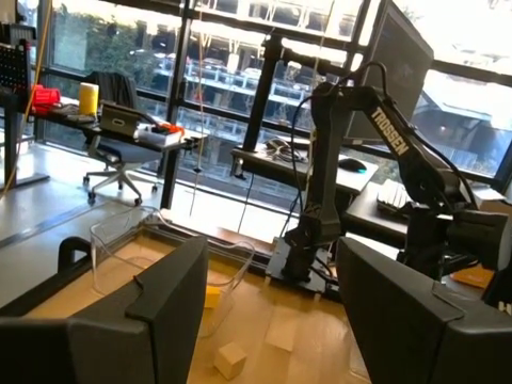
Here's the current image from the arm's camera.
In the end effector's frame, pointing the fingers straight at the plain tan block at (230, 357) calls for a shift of 1 in to the left and 13 in down.
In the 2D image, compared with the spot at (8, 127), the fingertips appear lower.
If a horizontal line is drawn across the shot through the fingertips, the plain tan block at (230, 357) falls below it.
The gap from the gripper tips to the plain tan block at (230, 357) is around 17 in.
